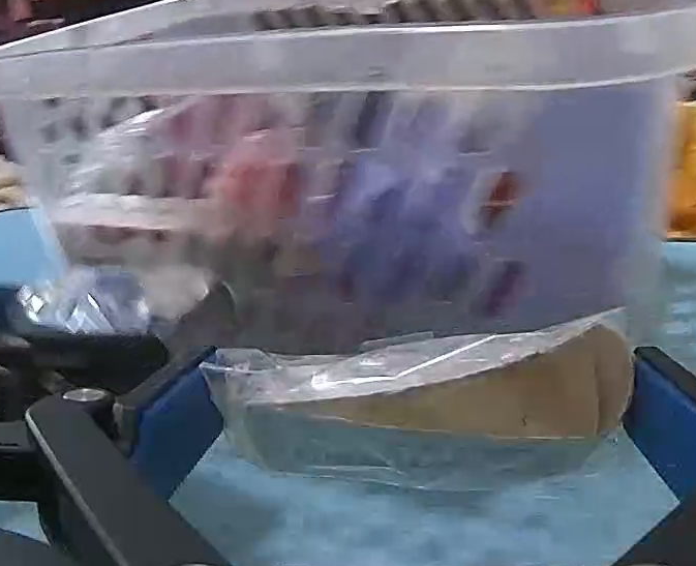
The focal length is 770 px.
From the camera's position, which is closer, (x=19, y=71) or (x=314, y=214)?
(x=314, y=214)

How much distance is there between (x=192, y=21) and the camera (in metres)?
0.40

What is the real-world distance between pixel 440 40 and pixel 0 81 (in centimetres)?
18.6

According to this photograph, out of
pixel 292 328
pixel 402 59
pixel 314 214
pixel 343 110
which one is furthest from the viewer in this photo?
pixel 292 328

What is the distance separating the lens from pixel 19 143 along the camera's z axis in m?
0.28

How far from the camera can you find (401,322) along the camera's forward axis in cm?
23.0

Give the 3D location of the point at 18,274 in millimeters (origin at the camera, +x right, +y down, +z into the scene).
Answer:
(-186, 0, 409)

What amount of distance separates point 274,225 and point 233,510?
8.8cm

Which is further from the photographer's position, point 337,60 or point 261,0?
point 261,0

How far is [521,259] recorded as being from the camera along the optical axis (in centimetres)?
20.4

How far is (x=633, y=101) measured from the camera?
178 mm

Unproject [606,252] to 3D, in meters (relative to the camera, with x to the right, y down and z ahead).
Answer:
(0.070, -0.007, 0.203)

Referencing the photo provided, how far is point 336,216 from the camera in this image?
8.63 inches

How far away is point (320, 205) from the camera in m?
0.22

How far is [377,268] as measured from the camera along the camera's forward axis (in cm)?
22.3

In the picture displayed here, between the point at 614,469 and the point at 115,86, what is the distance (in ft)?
0.62

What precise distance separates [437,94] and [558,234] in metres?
0.05
